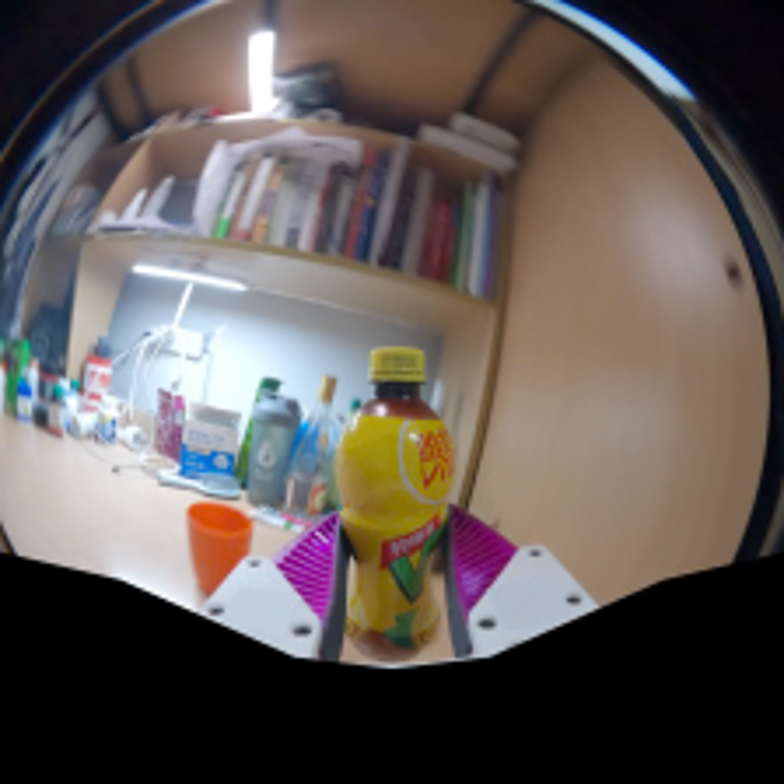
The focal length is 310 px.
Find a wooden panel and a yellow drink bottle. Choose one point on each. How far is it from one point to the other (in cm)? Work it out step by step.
Wooden panel: at (614, 316), depth ≈ 26.9 cm
Yellow drink bottle: at (397, 491), depth ≈ 10.1 cm
Offset in the image plane ≈ 27.2 cm
Depth offset = 26.9 − 10.1 = 16.8 cm
Total distance = √(offset in the image plane² + depth offset²) = √(27.2² + 16.8²) = 32.0 cm
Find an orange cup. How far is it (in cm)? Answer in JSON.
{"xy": [218, 547], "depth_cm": 22.7}
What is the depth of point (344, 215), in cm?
52.2
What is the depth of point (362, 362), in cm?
85.7
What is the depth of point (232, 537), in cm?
23.6
